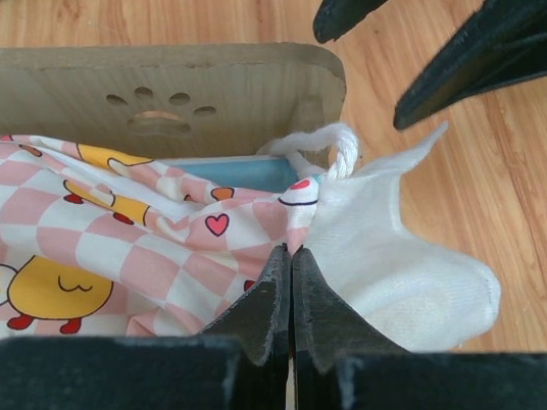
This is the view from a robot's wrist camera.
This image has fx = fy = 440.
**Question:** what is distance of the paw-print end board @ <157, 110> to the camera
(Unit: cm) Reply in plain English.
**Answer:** From where the picture was taken, the paw-print end board @ <157, 110> is about 24.4 centimeters away.

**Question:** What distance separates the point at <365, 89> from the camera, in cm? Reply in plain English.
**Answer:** The camera's distance to the point at <365, 89> comes out to 38.0 centimeters.

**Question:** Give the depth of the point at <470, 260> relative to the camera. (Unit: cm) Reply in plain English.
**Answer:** From the viewpoint of this photo, the point at <470, 260> is 16.5 centimeters away.

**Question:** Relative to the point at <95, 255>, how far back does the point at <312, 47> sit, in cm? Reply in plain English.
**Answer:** The depth offset of the point at <312, 47> relative to the point at <95, 255> is 7.7 centimeters.

